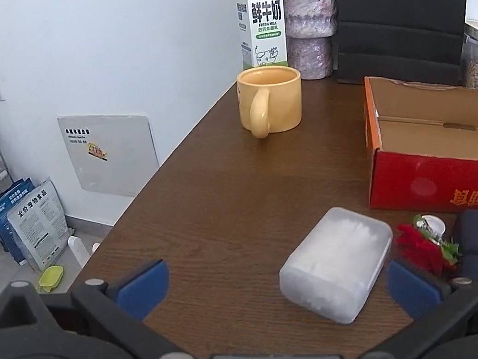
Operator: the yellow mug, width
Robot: 9.1 centimetres
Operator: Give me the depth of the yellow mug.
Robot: 46.3 centimetres
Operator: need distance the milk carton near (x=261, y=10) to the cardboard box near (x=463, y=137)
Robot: 41.6 centimetres
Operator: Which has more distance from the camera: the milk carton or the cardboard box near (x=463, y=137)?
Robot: The milk carton
